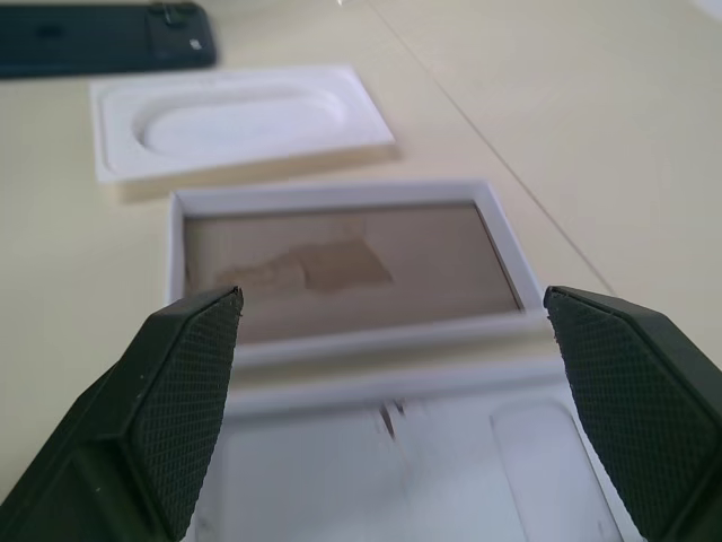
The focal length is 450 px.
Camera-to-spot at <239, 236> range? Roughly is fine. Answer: 0.23 meters
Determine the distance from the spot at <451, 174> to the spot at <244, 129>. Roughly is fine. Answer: 0.14 meters
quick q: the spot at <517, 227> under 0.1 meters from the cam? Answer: no
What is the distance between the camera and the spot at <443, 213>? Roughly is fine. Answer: 0.26 meters
